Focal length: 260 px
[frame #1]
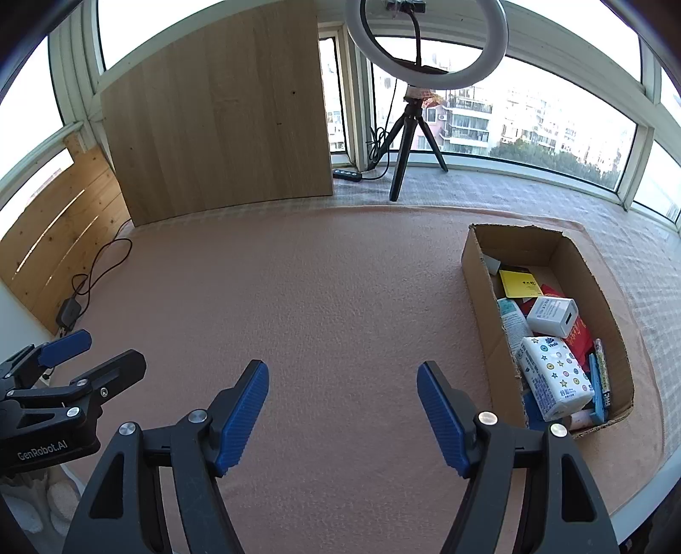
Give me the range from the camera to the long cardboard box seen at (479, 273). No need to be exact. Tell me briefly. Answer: 26 cm, roughly.
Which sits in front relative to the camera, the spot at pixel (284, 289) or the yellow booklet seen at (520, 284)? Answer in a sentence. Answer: The yellow booklet seen at (520, 284) sits closer.
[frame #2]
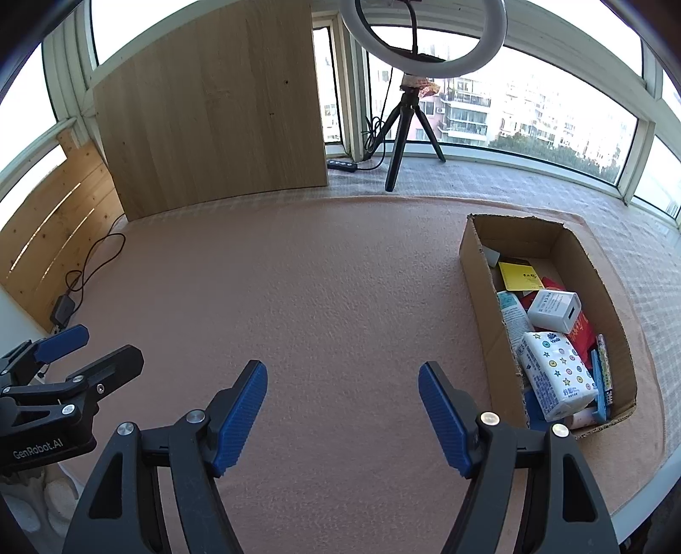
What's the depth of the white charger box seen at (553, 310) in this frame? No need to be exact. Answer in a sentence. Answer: It's 18 cm away.
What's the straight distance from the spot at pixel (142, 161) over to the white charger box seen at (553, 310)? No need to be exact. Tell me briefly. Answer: Roughly 75 cm in a straight line.
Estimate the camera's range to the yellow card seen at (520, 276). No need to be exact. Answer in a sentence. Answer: That's 25 cm.
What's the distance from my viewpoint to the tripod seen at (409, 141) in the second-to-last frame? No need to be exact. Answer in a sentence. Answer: I'd say 40 cm.
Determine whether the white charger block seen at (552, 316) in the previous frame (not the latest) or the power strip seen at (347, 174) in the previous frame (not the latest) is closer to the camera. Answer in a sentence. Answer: The white charger block is nearer.
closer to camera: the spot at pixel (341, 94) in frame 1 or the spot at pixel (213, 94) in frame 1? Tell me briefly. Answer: the spot at pixel (213, 94) in frame 1
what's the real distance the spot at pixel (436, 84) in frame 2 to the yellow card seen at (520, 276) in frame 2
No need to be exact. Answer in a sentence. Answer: I get 37 cm.
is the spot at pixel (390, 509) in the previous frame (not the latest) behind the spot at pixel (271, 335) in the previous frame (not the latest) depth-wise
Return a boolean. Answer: false
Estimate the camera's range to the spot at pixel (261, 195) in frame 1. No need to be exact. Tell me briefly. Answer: 48 cm.
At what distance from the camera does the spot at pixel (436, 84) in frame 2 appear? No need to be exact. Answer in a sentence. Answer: I'd estimate 33 cm.
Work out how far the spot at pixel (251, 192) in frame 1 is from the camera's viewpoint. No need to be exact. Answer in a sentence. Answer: The camera is 48 cm from the spot at pixel (251, 192) in frame 1.
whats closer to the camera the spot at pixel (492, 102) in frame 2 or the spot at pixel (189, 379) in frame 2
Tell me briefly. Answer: The spot at pixel (189, 379) in frame 2.
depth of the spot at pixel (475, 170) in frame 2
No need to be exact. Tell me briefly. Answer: 48 cm or so.
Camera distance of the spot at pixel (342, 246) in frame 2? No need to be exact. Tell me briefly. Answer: Depth: 35 cm.
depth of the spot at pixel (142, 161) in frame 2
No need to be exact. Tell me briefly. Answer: Looks like 41 cm.
